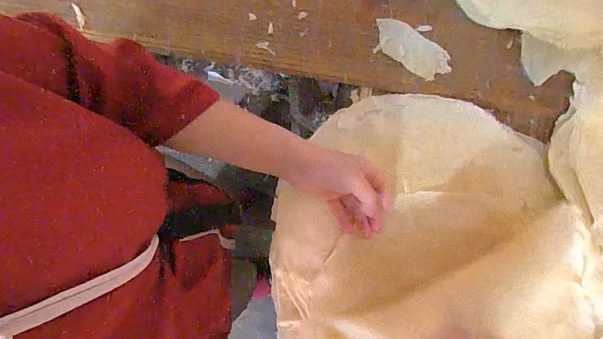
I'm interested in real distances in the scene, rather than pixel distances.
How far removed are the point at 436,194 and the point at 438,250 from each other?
7.0cm

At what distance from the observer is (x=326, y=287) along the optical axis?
0.426 m

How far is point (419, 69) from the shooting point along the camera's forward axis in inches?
18.77

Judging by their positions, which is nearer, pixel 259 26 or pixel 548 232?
pixel 548 232

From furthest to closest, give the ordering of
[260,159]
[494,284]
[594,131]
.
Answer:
[594,131]
[494,284]
[260,159]

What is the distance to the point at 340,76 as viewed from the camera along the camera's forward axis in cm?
47.9

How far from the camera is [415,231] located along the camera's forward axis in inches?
17.02

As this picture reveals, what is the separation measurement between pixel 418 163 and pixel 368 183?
112mm

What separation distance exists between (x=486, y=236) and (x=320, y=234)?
204mm

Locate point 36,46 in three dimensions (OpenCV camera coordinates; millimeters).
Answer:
(-174, -81, 228)

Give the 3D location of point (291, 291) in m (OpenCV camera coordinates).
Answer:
(-0.012, 0.153, 0.437)

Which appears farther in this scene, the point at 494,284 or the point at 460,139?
the point at 460,139

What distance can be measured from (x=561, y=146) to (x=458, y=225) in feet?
0.573

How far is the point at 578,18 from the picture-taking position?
453mm

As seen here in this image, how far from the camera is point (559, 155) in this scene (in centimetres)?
44.9

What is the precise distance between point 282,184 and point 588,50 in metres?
0.431

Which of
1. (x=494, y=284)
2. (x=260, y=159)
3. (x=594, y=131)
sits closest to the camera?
(x=260, y=159)

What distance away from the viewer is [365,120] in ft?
1.494

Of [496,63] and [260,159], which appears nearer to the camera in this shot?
[260,159]

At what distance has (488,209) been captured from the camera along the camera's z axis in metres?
0.436

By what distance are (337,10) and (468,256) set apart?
0.369 m

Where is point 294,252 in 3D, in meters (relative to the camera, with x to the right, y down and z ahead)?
(-0.009, 0.106, 0.440)

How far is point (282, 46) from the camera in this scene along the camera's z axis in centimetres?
48.2
